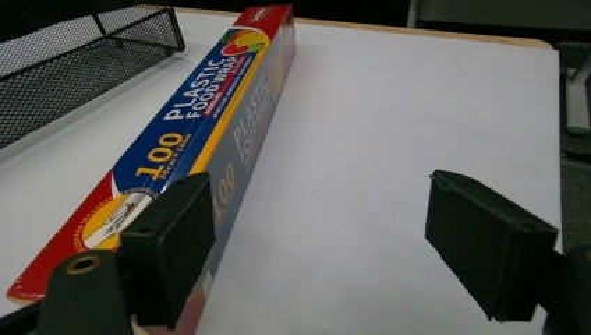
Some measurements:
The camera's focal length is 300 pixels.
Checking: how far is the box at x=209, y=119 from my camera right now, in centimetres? 18.1
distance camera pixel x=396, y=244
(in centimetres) 17.5
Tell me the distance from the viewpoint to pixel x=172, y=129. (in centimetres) 17.8
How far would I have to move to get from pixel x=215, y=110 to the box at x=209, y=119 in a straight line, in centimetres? 0.9
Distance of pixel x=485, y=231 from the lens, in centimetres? 7.3
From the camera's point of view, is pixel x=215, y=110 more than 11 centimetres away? yes
